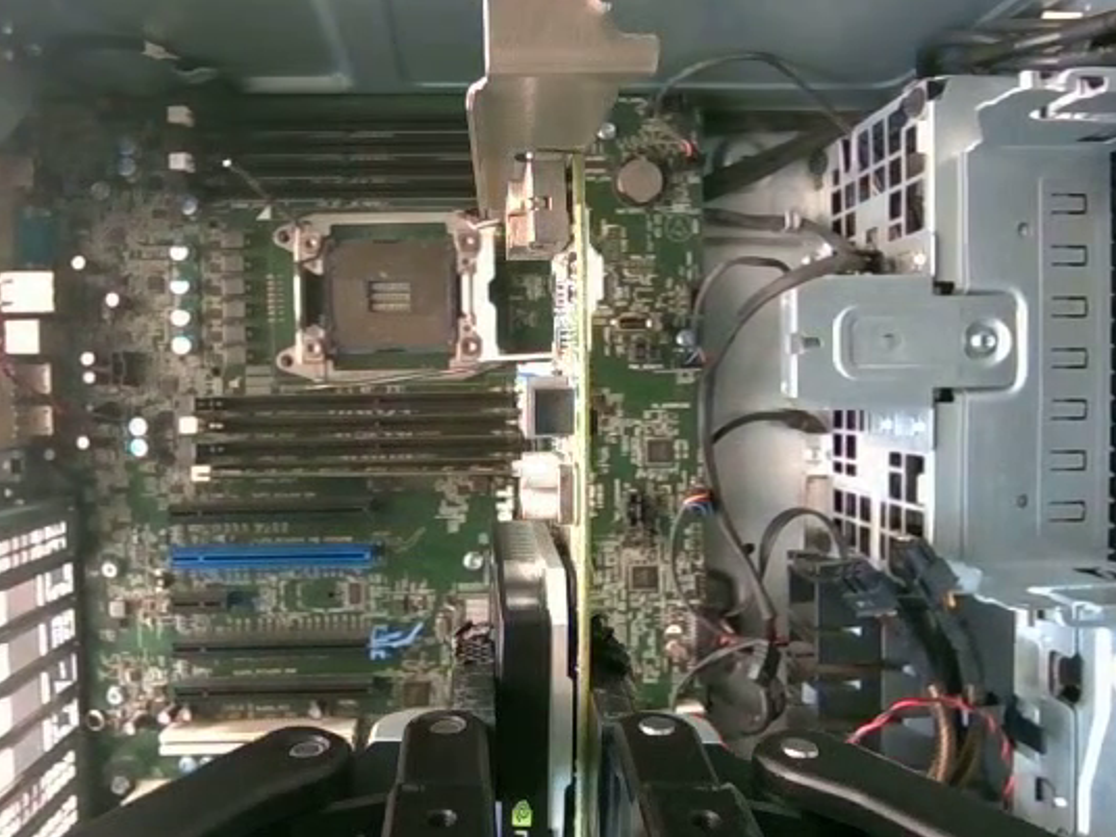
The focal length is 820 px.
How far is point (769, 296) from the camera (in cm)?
31.4
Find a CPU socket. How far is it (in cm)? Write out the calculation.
Location: (392, 300)
Endpoints: (295, 299), (489, 296)
Size in pixels = √((489 − 295)² + (299 − 296)²) = 194 px
Actual size ≈ 8.6 cm
Distance = focal length × actual size / size in pixels = 820 × 8.6 / 194 = 36.4 cm
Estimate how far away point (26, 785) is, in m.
0.322
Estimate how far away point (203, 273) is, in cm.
36.7
